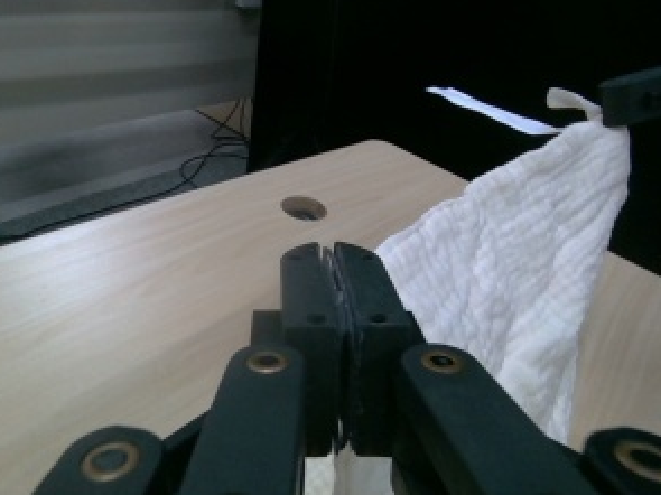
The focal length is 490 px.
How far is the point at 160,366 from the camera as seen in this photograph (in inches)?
12.33

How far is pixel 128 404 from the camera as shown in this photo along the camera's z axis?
0.29 metres

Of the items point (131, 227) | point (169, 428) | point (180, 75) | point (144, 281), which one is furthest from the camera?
point (180, 75)

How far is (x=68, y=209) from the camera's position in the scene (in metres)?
1.46

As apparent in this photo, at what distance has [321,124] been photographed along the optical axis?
130.6cm

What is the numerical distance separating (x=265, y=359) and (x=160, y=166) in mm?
1862

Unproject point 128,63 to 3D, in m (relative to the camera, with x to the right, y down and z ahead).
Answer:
(-0.630, -0.575, 1.465)

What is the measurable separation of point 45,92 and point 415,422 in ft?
5.08

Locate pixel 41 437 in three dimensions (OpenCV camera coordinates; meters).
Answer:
(-0.163, 0.108, 0.256)

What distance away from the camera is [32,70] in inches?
48.77

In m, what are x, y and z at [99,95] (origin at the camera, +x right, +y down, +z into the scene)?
(-0.711, -0.470, 1.435)

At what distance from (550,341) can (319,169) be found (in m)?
0.42

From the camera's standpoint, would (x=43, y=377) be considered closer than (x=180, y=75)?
Yes

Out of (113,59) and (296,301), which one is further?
(113,59)

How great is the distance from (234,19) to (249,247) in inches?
60.62

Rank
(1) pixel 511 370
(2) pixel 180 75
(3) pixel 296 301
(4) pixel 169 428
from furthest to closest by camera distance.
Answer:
(2) pixel 180 75, (4) pixel 169 428, (1) pixel 511 370, (3) pixel 296 301

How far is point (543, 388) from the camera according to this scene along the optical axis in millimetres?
206

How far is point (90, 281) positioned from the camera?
1.184 feet

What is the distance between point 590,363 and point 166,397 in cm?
32.9

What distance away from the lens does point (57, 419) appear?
266 mm

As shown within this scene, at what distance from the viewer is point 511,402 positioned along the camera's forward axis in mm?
65

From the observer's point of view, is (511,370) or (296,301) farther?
(511,370)

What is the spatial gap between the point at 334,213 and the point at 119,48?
1.24 meters
